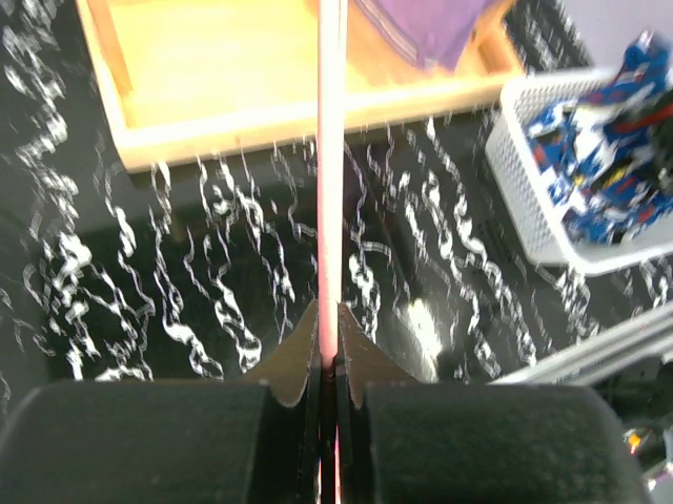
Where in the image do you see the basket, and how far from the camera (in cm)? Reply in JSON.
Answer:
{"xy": [526, 200], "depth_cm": 53.0}

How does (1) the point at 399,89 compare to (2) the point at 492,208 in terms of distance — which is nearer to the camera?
(1) the point at 399,89

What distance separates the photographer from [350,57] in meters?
0.588

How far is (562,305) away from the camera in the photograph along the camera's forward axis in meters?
0.573

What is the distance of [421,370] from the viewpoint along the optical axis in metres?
0.493

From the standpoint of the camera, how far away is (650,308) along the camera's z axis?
0.614 meters

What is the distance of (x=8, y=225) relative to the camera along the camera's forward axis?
420 millimetres

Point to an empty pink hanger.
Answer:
(330, 158)

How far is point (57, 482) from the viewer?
0.029 m

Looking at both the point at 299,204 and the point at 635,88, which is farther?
the point at 635,88

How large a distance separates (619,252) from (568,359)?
0.160 meters

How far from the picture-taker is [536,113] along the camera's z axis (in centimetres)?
58.3

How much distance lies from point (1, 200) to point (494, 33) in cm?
68.3

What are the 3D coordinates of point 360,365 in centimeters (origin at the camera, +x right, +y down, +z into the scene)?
(0.5, 2.3, 8.5)

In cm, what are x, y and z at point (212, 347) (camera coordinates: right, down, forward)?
(-13.4, 9.8, 43.9)

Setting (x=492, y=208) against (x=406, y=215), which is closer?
(x=406, y=215)

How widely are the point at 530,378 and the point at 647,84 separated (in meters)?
0.440

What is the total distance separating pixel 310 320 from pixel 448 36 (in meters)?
0.422

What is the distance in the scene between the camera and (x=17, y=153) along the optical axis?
441 millimetres
